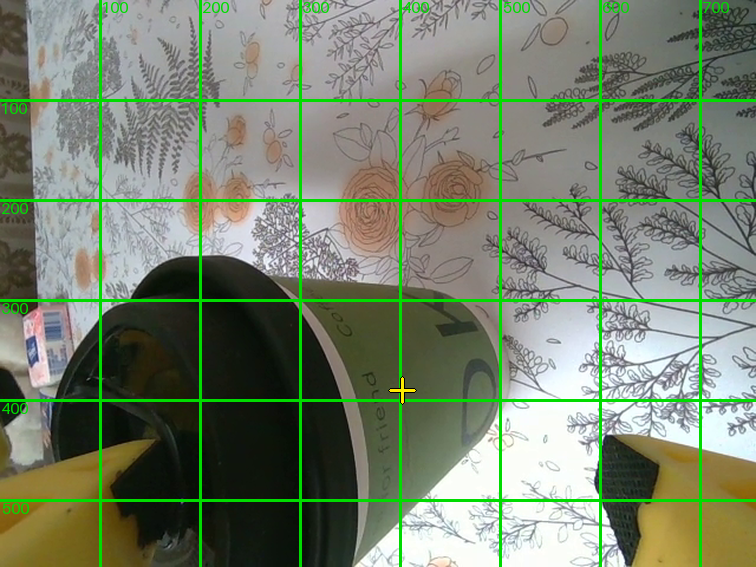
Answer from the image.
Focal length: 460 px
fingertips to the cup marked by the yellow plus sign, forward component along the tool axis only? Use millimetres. about 20 mm
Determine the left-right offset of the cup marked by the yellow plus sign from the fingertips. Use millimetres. 4 mm to the right
